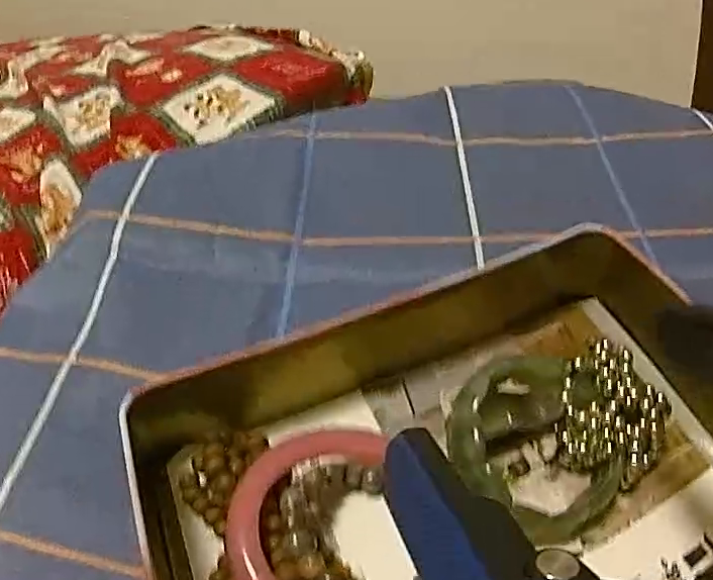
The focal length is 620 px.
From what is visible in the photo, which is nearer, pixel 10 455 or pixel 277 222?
pixel 10 455

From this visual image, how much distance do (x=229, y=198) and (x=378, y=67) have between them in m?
1.287

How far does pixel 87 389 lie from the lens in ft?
0.812

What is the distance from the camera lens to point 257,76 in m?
0.513

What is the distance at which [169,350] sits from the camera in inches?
10.61

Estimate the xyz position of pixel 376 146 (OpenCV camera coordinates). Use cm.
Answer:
(1.4, -8.7, 37.5)

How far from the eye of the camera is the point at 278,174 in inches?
13.87

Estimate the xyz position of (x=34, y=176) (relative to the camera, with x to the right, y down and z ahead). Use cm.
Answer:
(-22.3, -8.1, 38.9)

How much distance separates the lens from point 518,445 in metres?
0.226

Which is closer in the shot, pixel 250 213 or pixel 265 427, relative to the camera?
pixel 265 427

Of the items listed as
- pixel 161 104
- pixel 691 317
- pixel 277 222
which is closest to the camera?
pixel 691 317

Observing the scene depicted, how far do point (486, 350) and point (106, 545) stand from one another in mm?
169

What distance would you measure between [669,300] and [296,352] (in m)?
0.144

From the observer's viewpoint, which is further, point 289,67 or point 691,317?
point 289,67

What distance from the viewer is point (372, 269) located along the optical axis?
30.7cm

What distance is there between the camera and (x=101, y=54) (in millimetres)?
592

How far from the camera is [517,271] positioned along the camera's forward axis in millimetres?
239

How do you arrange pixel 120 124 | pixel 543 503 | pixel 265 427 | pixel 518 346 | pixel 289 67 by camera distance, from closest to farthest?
pixel 543 503, pixel 265 427, pixel 518 346, pixel 120 124, pixel 289 67

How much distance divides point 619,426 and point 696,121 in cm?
28.5

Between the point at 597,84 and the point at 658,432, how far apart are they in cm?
130.1

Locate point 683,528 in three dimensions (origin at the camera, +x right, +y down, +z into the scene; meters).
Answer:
(0.123, 0.083, 0.190)

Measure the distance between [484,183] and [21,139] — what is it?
13.60 inches

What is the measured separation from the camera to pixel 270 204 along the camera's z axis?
33.4 cm
